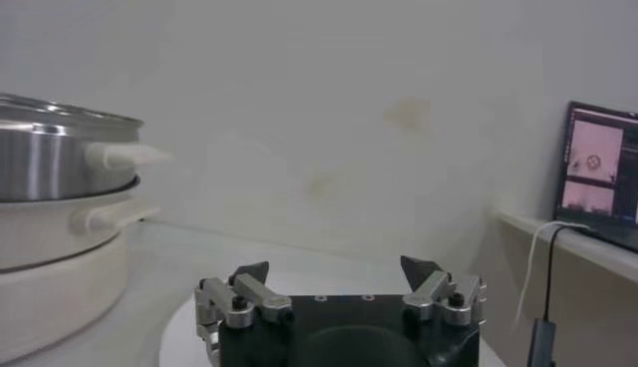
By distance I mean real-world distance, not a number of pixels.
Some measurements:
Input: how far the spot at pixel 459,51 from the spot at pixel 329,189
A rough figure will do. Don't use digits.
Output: Forty centimetres.
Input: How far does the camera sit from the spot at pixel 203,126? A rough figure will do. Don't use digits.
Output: Sixty-nine centimetres.
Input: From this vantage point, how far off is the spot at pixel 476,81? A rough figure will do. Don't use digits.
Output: Seventy centimetres.
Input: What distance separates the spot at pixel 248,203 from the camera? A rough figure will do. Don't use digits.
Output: Seventy-one centimetres.
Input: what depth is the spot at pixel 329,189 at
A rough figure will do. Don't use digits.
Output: Seventy-two centimetres.
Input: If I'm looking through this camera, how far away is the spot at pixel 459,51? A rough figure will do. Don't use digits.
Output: Sixty-nine centimetres.
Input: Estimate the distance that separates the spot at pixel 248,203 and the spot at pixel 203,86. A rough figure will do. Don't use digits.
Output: Twenty-six centimetres.
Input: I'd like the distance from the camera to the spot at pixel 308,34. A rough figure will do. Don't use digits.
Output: Sixty-seven centimetres.
